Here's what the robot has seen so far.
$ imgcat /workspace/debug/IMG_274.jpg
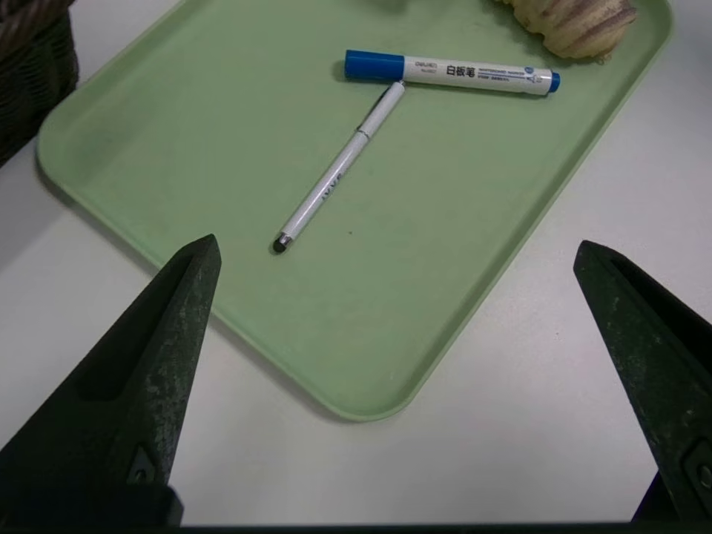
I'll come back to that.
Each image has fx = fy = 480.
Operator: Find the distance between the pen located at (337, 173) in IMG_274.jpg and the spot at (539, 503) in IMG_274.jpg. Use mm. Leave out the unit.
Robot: 220
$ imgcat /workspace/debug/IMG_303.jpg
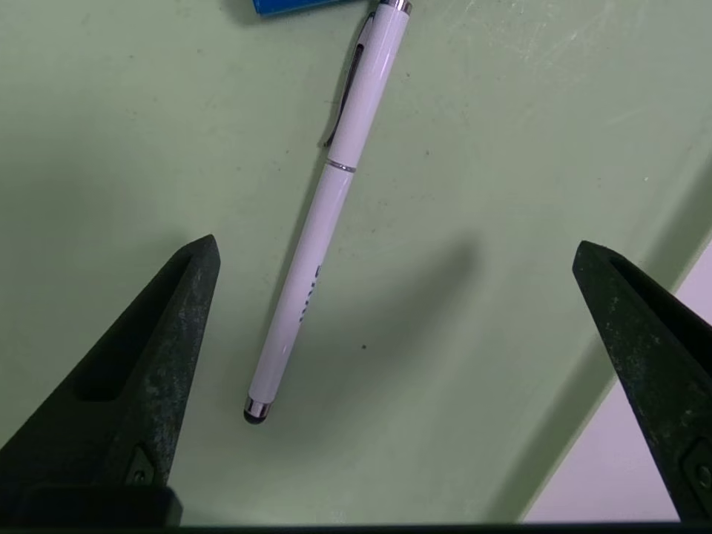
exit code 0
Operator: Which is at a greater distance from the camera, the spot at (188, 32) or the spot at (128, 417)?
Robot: spot at (188, 32)
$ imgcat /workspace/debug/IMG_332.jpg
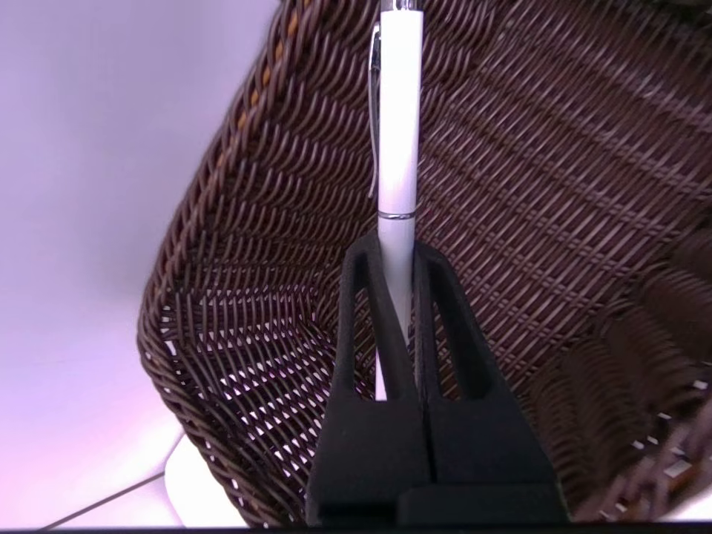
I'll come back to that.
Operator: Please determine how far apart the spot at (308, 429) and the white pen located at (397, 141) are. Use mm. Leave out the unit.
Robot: 182
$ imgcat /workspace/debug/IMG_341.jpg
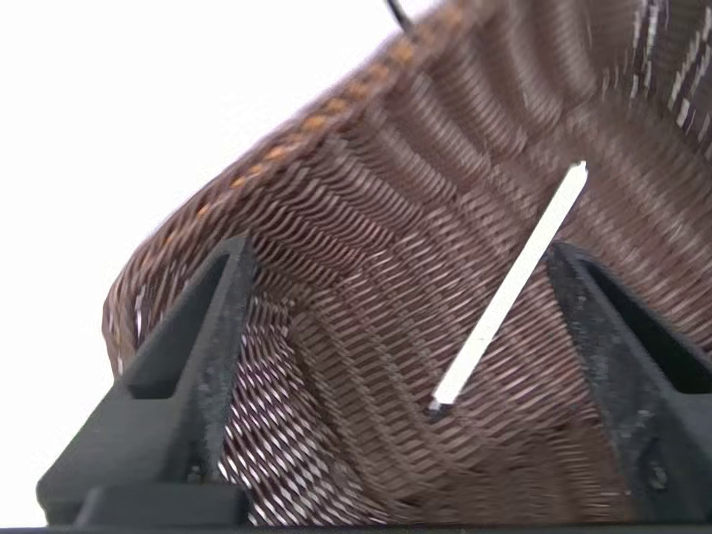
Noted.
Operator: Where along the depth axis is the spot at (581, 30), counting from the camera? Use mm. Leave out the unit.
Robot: 203
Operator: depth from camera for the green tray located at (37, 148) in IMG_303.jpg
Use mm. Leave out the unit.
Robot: 136
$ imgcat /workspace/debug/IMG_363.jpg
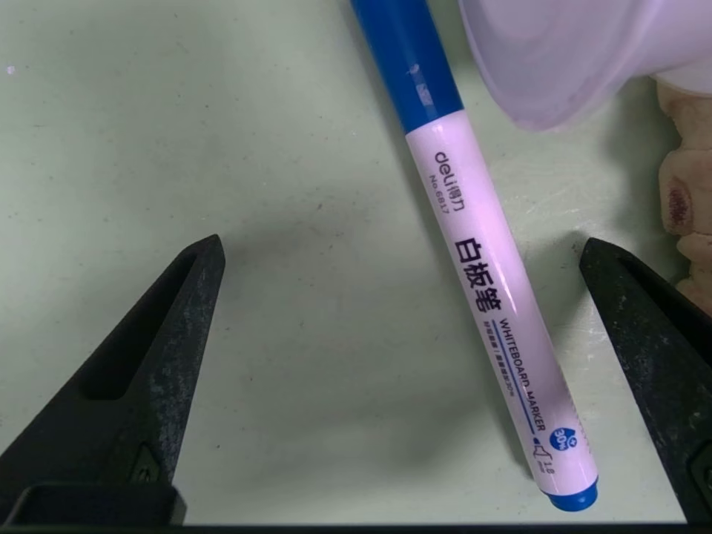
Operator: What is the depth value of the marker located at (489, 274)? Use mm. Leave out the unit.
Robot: 114
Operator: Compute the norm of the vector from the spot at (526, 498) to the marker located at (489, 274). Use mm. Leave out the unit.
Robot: 73
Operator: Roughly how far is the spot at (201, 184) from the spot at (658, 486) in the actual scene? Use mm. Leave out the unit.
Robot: 156
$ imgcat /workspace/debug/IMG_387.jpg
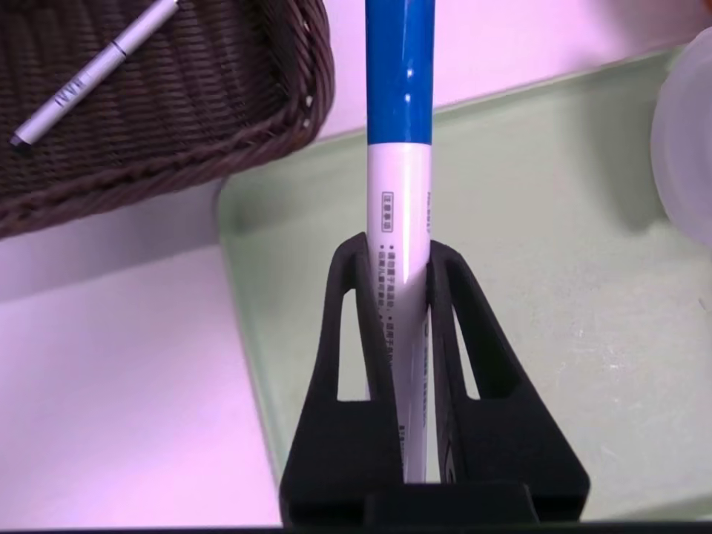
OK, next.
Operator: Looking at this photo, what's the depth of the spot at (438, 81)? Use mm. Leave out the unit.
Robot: 306
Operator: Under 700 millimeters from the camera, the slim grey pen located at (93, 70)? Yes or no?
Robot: yes
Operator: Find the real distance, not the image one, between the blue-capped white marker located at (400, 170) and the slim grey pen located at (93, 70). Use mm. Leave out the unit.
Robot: 275
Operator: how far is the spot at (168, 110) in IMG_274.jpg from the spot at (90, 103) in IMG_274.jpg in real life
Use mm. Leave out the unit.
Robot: 47
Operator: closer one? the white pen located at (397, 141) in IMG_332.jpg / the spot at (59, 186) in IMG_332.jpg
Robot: white pen located at (397, 141) in IMG_332.jpg
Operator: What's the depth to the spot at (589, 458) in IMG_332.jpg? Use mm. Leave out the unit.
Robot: 156
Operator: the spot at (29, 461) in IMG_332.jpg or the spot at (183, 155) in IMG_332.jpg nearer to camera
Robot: spot at (183, 155) in IMG_332.jpg
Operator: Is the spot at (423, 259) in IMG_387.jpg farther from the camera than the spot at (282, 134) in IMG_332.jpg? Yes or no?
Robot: no
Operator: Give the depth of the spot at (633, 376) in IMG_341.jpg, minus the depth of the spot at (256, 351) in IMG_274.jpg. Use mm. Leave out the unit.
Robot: -184
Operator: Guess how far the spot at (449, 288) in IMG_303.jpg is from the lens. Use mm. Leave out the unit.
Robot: 162
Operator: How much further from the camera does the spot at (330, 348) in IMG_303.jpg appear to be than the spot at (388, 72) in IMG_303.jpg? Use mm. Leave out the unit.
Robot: 30
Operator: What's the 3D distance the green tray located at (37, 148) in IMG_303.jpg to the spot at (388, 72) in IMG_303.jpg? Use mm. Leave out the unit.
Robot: 102
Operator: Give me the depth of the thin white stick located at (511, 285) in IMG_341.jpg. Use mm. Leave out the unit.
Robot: 242
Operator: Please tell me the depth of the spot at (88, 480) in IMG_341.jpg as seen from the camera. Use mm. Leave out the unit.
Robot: 63
